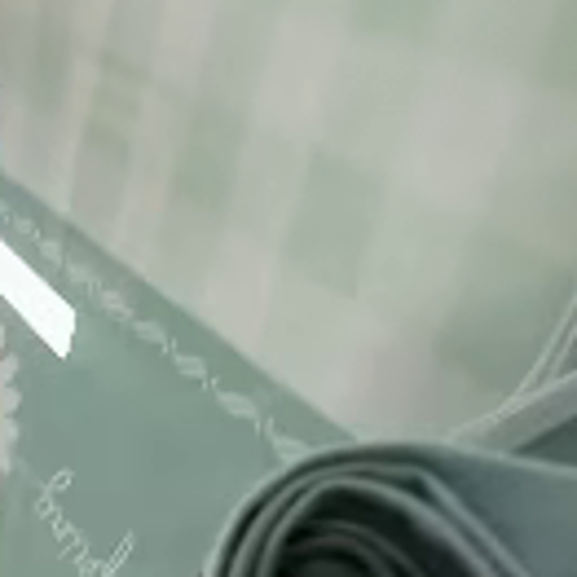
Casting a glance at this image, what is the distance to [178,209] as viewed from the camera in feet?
1.346

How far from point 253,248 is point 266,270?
0.011 meters

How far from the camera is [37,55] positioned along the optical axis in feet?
1.721

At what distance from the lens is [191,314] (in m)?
0.401

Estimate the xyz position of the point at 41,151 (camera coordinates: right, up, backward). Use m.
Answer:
(-0.126, 0.070, -0.519)

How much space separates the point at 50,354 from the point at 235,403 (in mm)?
169

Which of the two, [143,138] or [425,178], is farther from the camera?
[143,138]

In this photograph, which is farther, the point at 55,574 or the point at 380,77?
the point at 55,574

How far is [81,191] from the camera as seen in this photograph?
48.2cm

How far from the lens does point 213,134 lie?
39.2 cm

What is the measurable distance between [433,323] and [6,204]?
0.333 meters

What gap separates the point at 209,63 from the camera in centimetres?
39.6

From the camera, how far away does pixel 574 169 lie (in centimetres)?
26.0

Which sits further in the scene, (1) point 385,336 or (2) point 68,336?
(2) point 68,336

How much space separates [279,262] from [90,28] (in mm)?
187

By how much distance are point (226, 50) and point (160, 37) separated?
0.050 metres

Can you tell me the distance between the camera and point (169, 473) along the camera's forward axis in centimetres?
41.0

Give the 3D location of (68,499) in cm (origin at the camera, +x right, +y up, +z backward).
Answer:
(-10.9, -10.4, -48.7)

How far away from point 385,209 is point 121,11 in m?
0.197

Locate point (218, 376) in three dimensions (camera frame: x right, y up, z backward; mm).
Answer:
(-27, -33, -383)

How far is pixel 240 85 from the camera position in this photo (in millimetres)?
379
